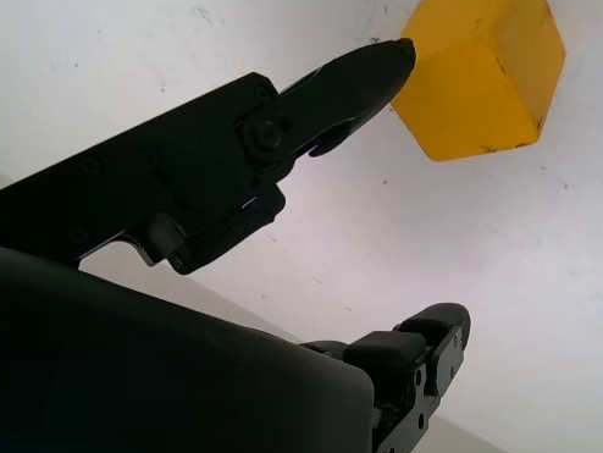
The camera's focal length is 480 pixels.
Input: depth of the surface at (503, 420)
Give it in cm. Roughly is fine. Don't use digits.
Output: sixty centimetres
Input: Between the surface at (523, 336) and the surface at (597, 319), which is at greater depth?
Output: the surface at (523, 336)
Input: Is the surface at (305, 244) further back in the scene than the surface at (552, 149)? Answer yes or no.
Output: yes
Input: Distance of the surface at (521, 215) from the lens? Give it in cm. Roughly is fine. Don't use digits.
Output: twenty-eight centimetres
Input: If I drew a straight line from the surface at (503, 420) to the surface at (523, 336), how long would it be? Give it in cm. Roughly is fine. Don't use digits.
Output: twenty-seven centimetres
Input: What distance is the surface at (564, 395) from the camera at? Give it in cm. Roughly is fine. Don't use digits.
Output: forty-five centimetres
